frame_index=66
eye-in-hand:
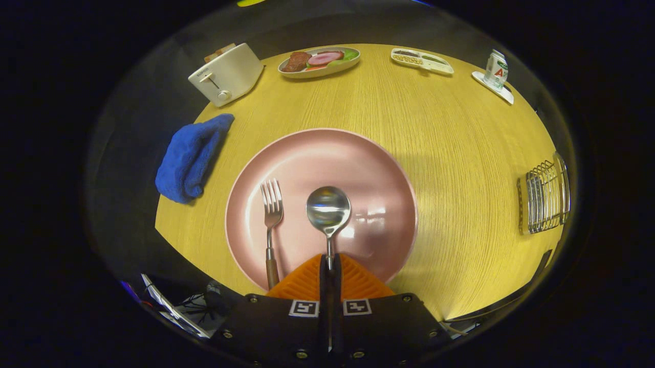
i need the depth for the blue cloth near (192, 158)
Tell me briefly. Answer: About 200 millimetres.
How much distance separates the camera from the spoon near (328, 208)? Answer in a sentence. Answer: It's about 160 millimetres away.
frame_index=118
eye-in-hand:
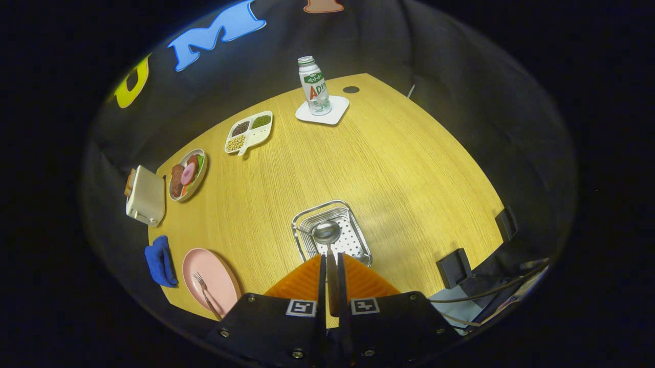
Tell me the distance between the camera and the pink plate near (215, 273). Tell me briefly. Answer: About 269 millimetres from the camera.
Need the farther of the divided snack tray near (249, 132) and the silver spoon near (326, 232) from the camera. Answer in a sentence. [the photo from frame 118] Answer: The divided snack tray lies farther out.
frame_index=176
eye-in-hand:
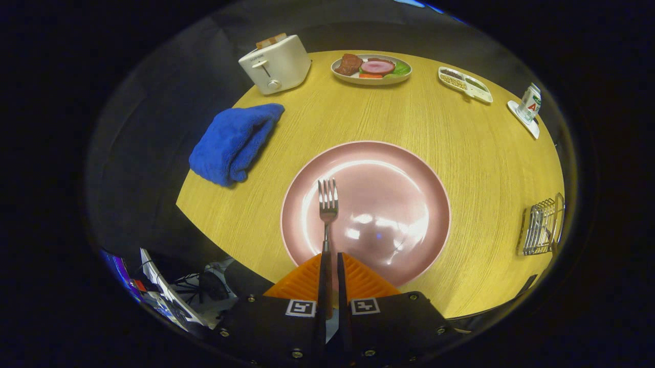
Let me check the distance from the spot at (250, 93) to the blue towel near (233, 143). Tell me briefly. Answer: approx 338 millimetres
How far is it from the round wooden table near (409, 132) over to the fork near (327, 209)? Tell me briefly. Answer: Just about 195 millimetres.
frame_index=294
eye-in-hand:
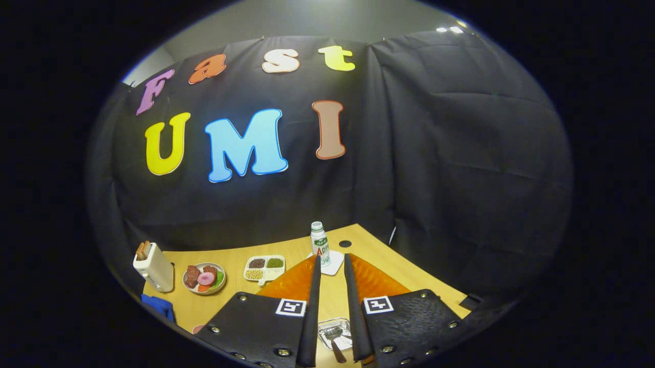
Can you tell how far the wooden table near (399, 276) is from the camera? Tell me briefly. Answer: Approximately 473 millimetres.
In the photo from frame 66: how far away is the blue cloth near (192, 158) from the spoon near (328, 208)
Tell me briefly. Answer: Straight line: 243 millimetres.
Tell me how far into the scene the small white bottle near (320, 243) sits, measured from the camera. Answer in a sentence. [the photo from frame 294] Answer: I'd estimate 565 millimetres.
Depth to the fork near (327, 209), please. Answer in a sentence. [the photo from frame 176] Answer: I'd estimate 218 millimetres.
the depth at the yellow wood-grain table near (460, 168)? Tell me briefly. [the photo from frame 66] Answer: Approximately 164 millimetres.
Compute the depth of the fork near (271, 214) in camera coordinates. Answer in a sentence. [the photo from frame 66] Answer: The camera is 185 millimetres from the fork near (271, 214).
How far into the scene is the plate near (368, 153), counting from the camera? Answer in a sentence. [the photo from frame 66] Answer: The plate near (368, 153) sits about 170 millimetres away.
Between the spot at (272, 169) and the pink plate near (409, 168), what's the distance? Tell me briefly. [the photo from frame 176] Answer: Around 213 millimetres.
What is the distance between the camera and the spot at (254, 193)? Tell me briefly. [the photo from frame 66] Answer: Around 197 millimetres.
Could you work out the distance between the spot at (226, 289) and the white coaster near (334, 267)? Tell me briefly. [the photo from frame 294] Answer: Just about 429 millimetres.
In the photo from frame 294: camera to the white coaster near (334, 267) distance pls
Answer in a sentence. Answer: I'd say 560 millimetres.
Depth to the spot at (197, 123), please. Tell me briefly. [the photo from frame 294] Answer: Looks like 541 millimetres.
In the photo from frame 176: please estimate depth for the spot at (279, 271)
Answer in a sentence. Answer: The camera is 209 millimetres from the spot at (279, 271).
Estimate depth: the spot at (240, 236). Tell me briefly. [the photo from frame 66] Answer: About 176 millimetres.
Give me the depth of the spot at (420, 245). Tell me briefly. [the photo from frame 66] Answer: Looks like 150 millimetres.
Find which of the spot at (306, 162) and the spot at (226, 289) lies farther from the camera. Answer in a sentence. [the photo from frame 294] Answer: The farther one is the spot at (306, 162).
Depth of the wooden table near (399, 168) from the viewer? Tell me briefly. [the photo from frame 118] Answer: Around 325 millimetres.
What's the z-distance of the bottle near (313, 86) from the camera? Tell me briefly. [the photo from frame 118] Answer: Roughly 352 millimetres.
